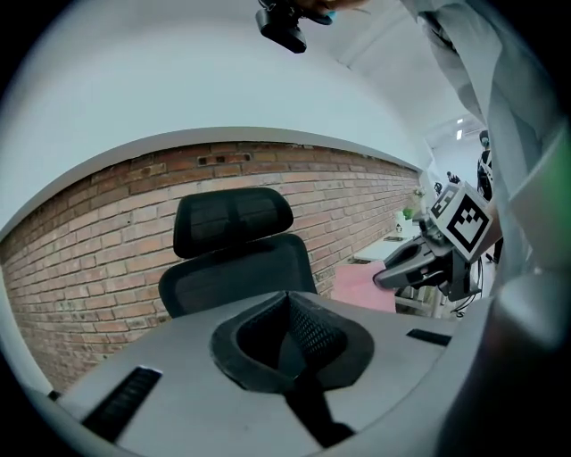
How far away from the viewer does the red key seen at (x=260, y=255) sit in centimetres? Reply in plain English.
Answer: I can't spot any red key.
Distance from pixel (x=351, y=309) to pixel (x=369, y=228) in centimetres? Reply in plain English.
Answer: Close to 107.1 cm.
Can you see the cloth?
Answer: yes
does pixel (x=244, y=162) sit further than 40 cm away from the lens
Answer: yes
